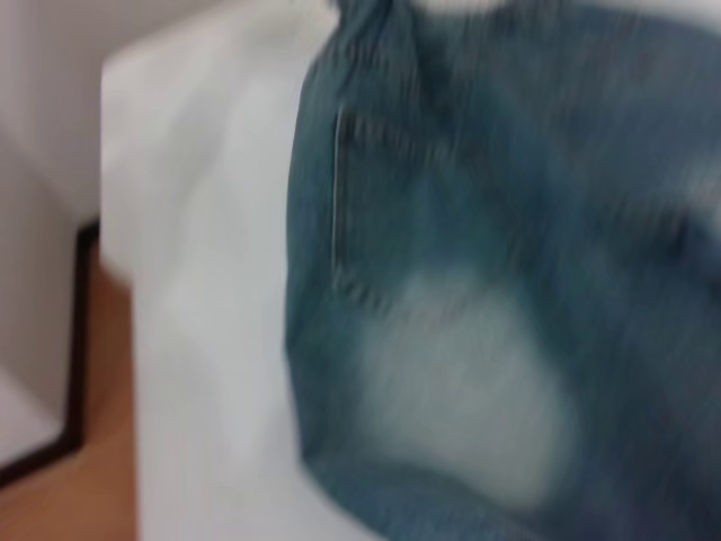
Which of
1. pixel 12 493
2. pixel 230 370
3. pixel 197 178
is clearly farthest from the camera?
pixel 12 493

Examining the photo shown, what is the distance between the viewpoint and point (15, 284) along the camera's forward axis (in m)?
1.514

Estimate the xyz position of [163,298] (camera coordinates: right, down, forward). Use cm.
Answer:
(-14.6, 1.9, 49.0)

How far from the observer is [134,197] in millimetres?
606

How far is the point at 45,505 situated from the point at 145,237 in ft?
3.415

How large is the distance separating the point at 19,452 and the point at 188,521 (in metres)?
1.229

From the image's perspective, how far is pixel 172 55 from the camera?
2.724ft

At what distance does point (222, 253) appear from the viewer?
0.507m

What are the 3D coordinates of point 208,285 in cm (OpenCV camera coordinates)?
(-11.3, 1.0, 48.4)

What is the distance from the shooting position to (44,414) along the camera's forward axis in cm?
142.9

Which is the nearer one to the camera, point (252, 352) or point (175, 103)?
point (252, 352)

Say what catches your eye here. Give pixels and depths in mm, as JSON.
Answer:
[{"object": "wooden floor", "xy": [103, 451], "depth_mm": 1413}]

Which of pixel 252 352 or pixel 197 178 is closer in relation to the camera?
pixel 252 352

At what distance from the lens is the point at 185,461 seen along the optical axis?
378 mm

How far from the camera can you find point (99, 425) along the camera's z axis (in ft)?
4.818

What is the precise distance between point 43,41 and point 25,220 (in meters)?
0.437

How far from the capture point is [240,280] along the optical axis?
1.566ft

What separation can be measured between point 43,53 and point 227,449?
1396 millimetres
